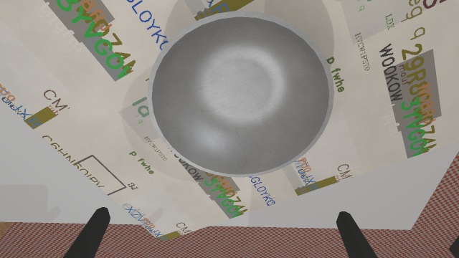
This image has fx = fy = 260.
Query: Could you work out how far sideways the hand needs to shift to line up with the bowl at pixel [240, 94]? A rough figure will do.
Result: Right 1 cm
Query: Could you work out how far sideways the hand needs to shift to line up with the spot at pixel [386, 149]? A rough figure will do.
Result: Right 14 cm
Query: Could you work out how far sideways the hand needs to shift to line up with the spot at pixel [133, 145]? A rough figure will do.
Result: Left 8 cm
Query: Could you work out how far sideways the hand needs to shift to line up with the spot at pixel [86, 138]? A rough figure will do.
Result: Left 12 cm
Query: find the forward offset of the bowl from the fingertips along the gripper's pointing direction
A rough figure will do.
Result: ~11 cm
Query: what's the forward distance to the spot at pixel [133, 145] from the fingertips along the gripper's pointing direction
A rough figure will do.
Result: ~12 cm
